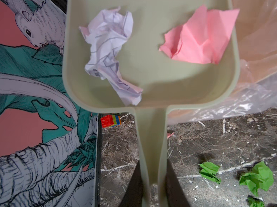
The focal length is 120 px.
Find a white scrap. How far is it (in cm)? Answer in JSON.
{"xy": [108, 48], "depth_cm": 10.4}
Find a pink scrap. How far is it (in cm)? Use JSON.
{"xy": [199, 36], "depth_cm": 9.9}
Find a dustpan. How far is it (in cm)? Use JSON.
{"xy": [152, 77], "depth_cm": 10.6}
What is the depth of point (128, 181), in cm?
40.1
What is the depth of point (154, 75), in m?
0.106
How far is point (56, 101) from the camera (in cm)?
36.4
